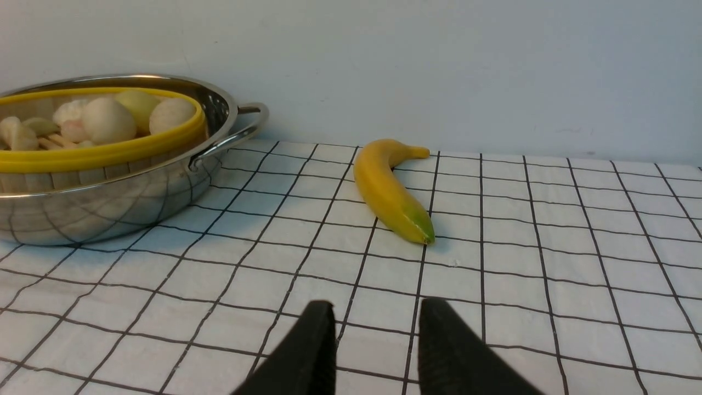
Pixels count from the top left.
What is the distance between the camera and pixel (x=477, y=356)? (Unit: mm) No need to be exact. Just the number. 88
Pixel (x=550, y=148): more than 900 mm from the lens or not? Write 1 for yes and 0 for no. 0
For this image, is pixel (x=632, y=102) less than 220 mm away from the camera? Write 1 for yes and 0 for no. 0
